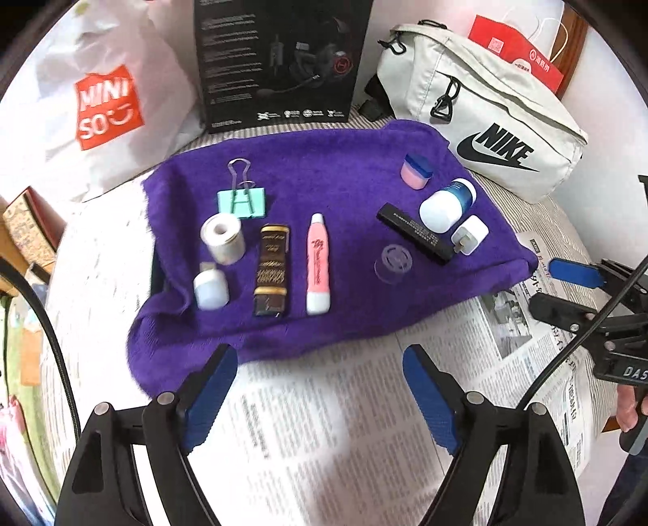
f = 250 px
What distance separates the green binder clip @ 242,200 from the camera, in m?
0.204 m
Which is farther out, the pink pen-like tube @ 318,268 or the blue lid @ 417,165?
the blue lid
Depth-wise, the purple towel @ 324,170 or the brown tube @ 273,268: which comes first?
the brown tube
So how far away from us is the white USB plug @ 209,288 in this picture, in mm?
160 mm
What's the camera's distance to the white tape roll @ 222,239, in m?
0.167 m
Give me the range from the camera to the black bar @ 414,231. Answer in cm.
21.0 cm
